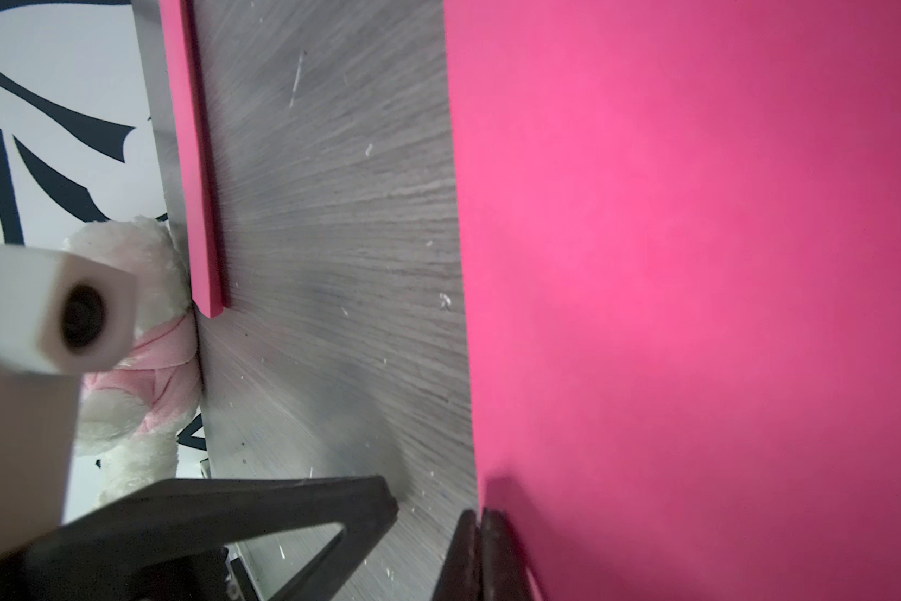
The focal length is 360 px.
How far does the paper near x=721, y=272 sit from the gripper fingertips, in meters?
0.078 meters.

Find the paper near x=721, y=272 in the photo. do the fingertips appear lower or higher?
Lower.

